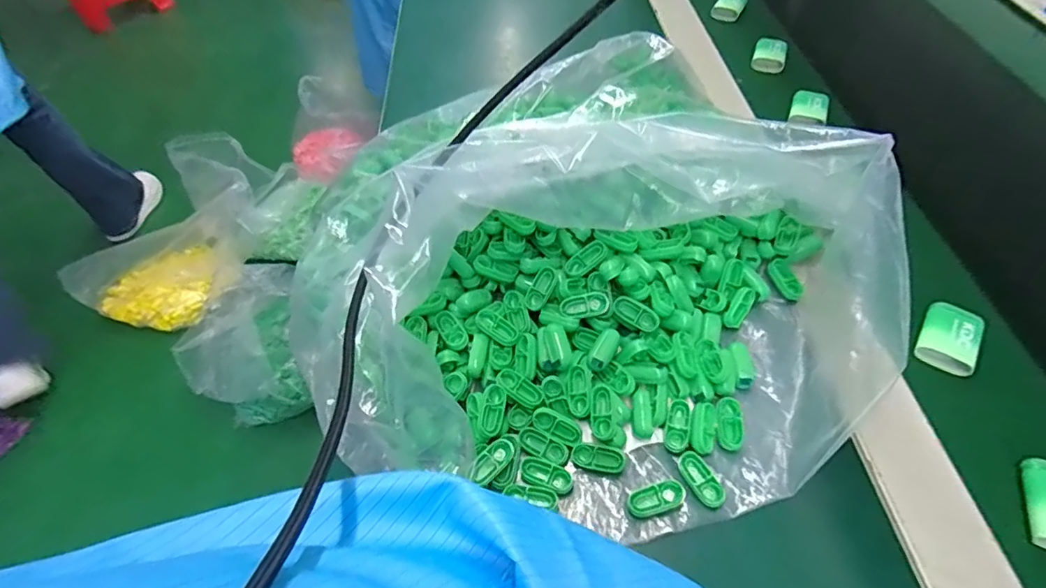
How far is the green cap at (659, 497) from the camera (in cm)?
31.6
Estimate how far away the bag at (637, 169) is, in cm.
32.7
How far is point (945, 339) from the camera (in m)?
0.37
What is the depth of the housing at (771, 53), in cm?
62.7
